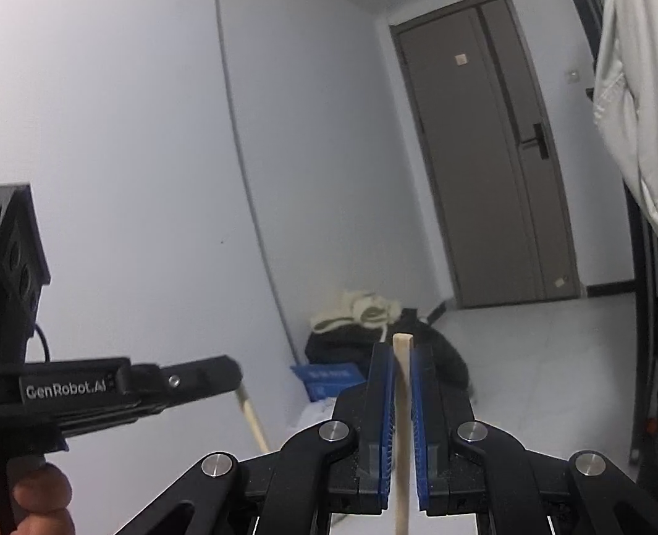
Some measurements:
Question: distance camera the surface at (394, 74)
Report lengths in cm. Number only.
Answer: 227.8

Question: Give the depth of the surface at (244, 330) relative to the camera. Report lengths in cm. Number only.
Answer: 124.4

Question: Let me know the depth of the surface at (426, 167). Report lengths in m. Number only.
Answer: 2.351

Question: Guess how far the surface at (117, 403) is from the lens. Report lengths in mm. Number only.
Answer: 124

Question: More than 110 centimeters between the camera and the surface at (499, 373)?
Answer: Yes.

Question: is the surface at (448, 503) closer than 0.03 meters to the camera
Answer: No.

